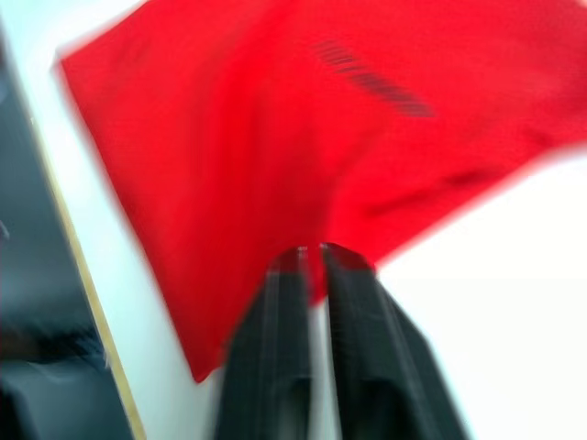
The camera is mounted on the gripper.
please estimate depth for the spot at column 452, row 190
[A] 12 cm
[B] 25 cm
[A] 12 cm
distance from camera to the spot at column 123, row 304?
[A] 13 cm
[B] 49 cm
[C] 26 cm
[D] 95 cm
[A] 13 cm
Q: distance between the spot at column 414, row 115 and the spot at column 451, row 185? In cm, please. Round it.
3 cm
is the spot at column 315, row 65 closer than 30 cm to the camera
[A] Yes
[B] No
[A] Yes
